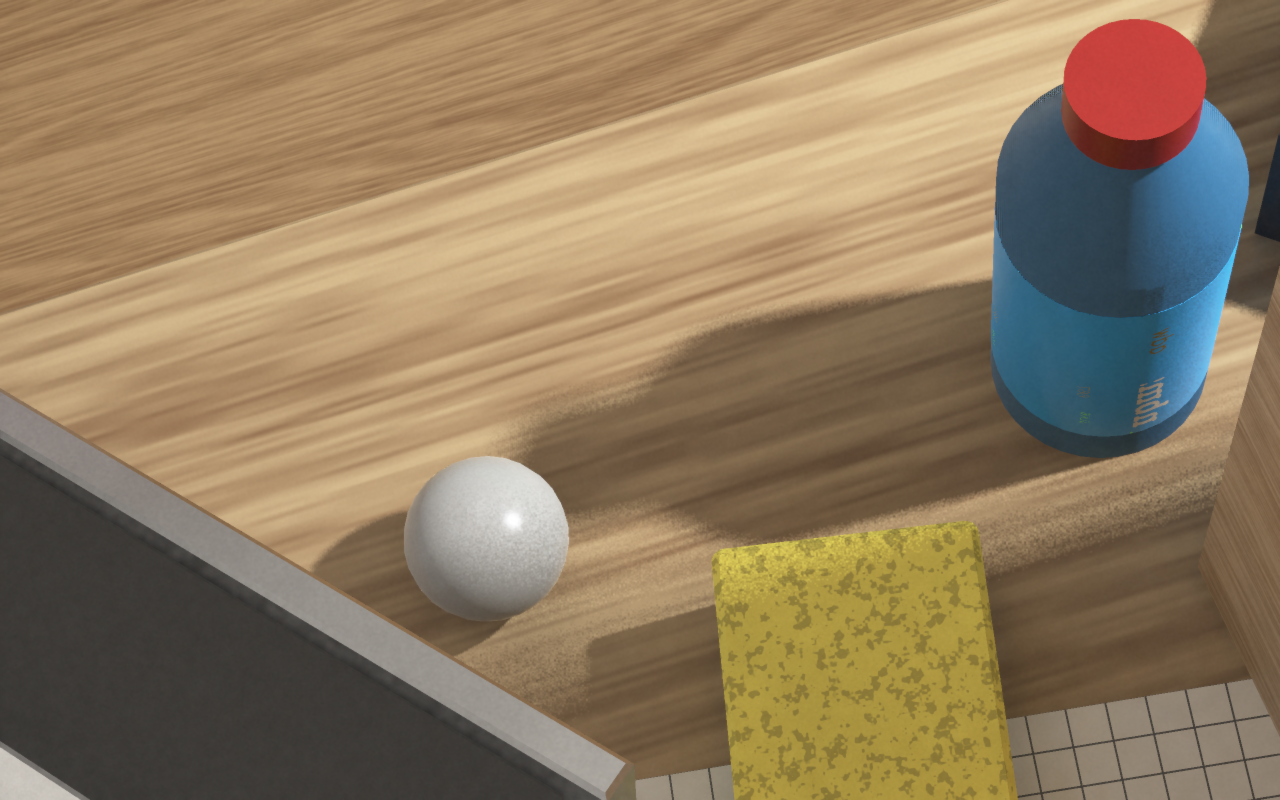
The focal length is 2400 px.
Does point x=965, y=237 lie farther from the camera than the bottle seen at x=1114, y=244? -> Yes
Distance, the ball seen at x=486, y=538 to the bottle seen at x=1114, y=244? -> Around 0.173 meters
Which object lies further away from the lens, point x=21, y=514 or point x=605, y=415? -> Point x=605, y=415
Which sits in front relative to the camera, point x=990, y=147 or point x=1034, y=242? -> Point x=1034, y=242
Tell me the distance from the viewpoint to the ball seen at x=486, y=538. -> Around 0.602 meters
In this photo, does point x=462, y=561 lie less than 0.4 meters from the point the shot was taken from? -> No
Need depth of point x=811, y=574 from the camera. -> Around 0.589 meters
